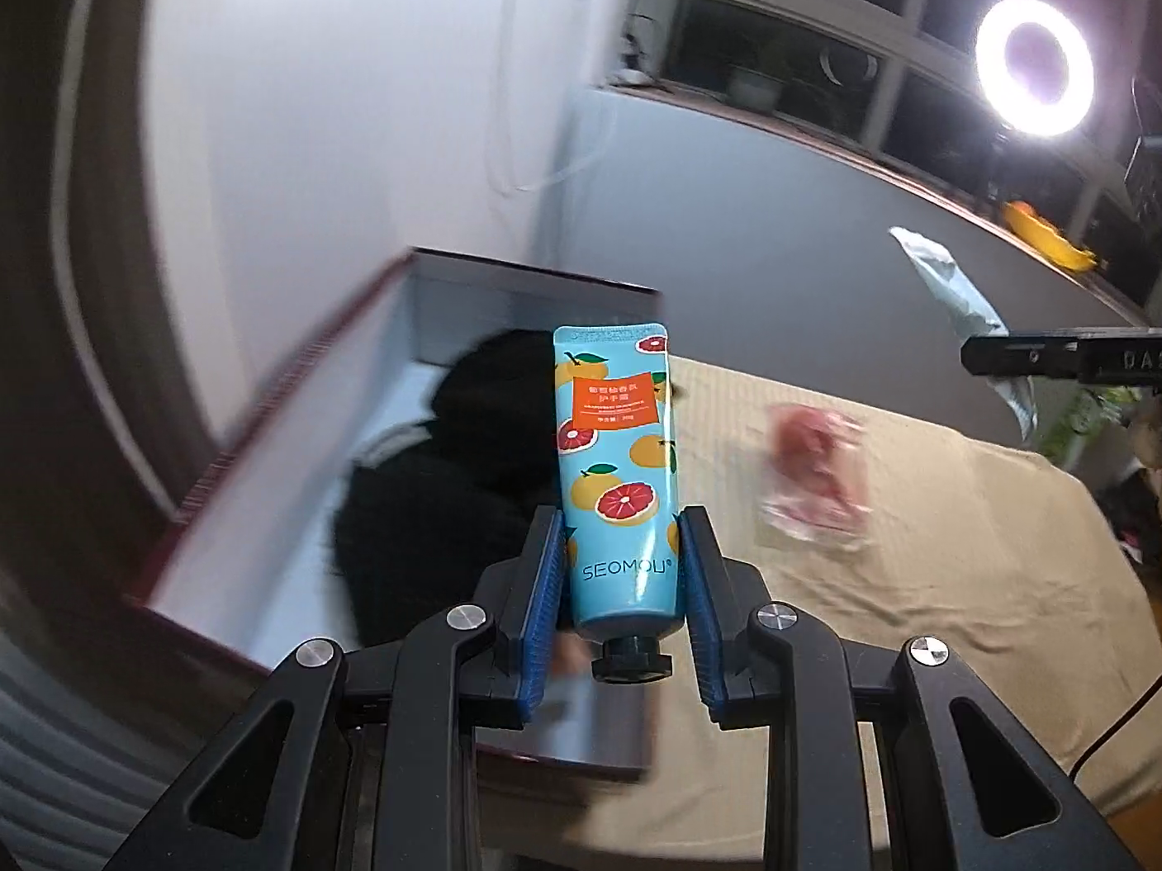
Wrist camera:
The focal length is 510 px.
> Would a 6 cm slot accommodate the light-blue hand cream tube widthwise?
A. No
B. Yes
B.
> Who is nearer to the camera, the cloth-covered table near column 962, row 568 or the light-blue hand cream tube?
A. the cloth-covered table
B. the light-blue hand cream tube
B.
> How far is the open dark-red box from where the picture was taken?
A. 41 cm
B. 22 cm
B.
